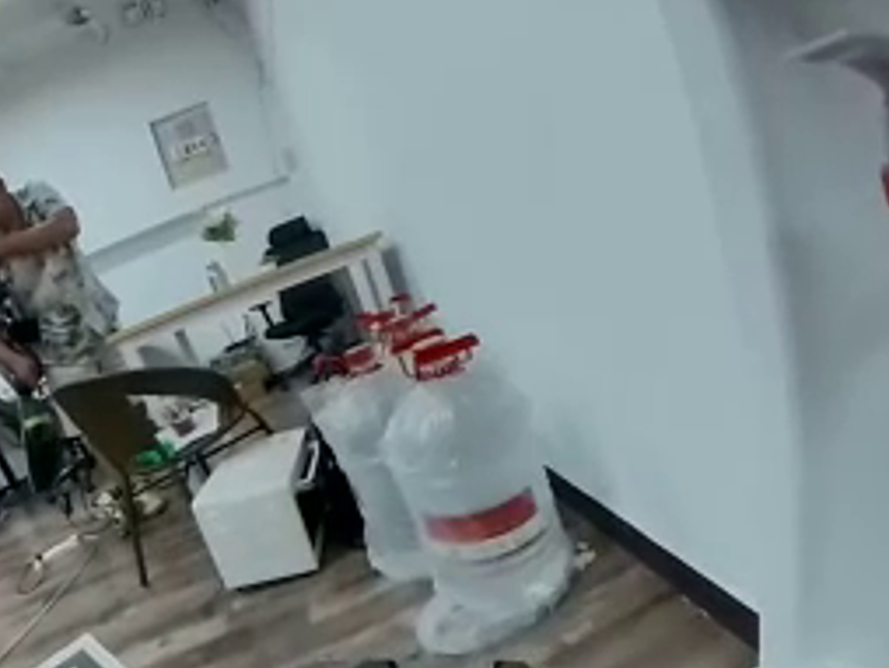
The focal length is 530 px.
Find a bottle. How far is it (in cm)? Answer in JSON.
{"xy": [456, 445], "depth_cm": 81.5}
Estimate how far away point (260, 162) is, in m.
3.626
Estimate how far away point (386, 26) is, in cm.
105.8
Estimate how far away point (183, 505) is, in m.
2.006
